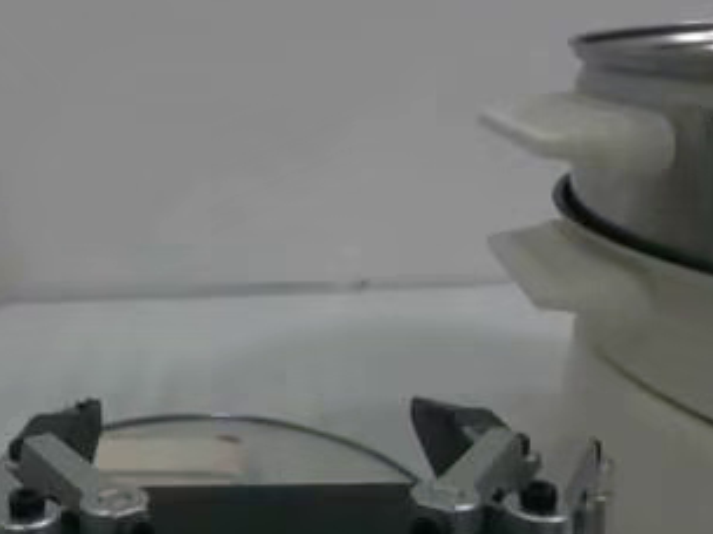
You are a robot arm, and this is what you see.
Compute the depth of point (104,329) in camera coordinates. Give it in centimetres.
59.6
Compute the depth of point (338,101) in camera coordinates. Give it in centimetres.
63.6
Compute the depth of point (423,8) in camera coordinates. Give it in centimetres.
62.0
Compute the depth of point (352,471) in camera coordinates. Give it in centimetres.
41.5
